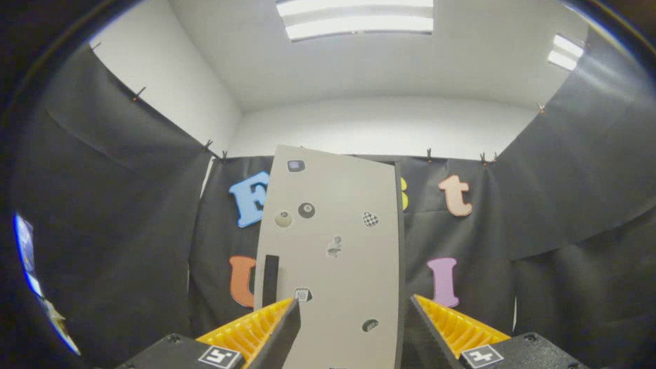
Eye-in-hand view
> Find the distance between the spot at (226, 219) and the camera. Use mm.
1154
> What's the distance between the spot at (363, 57) and the spot at (226, 219)? Use mm.
1967
> Depth estimate for the spot at (415, 143), please. Use mm.
1773
